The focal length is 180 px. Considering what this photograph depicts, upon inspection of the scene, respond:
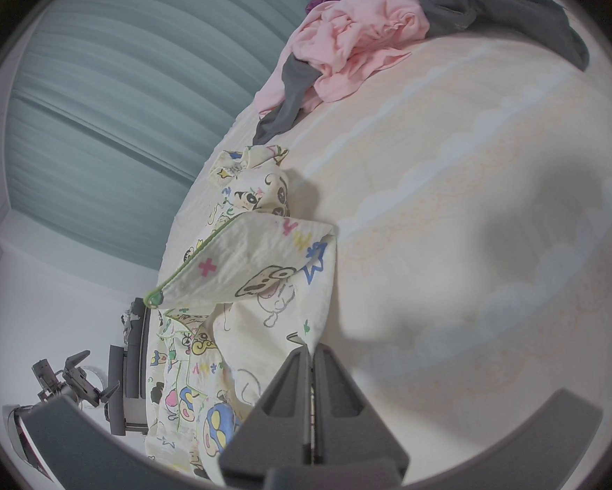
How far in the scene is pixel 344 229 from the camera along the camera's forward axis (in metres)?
0.108

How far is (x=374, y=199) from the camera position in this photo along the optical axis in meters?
0.101

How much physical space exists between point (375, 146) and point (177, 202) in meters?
1.863

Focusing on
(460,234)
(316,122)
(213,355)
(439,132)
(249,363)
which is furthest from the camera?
(316,122)

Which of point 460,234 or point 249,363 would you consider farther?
point 249,363

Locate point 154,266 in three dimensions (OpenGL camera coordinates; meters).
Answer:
(-2.071, -0.267, -1.999)

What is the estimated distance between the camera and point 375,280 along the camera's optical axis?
83 mm

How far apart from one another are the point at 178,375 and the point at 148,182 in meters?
1.745

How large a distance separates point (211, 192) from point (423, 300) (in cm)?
51.6

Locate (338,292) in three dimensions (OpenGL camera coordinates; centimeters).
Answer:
(1.8, -2.5, -9.4)

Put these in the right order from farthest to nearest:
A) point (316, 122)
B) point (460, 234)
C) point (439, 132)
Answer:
1. point (316, 122)
2. point (439, 132)
3. point (460, 234)

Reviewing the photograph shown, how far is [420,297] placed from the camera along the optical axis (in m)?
0.067

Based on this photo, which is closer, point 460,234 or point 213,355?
point 460,234

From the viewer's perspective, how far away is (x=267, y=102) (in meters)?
0.251

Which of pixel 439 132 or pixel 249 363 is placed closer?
pixel 439 132

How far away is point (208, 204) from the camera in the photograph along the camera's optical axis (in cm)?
41.3

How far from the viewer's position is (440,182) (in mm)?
77

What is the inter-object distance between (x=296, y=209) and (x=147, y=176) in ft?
5.807

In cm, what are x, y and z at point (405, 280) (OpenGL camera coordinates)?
(4.5, -1.6, -7.4)

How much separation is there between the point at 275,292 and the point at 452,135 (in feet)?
0.489

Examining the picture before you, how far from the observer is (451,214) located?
69 millimetres

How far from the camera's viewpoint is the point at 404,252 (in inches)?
3.09

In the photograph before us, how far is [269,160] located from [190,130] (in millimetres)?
1392
